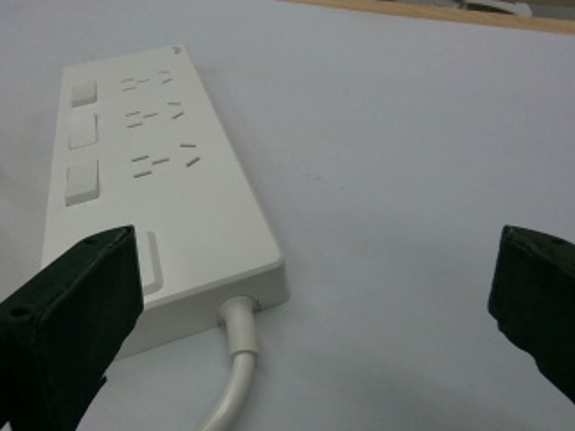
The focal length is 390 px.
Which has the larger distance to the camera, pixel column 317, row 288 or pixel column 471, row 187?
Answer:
pixel column 471, row 187
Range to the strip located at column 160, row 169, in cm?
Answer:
17.7
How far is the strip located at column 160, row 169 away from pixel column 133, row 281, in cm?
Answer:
9.9
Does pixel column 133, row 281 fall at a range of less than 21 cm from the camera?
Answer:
Yes.
